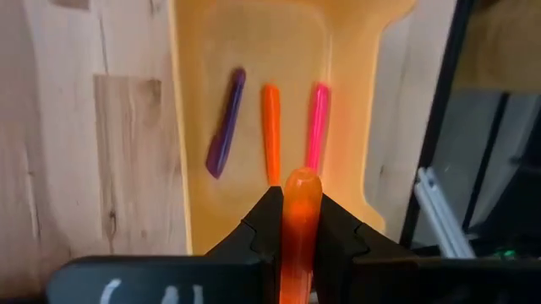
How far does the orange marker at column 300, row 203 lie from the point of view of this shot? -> Around 74mm.
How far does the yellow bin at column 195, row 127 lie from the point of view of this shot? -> Around 216mm.
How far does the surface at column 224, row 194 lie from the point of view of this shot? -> Around 236mm.
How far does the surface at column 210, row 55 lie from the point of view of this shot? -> Around 205mm.
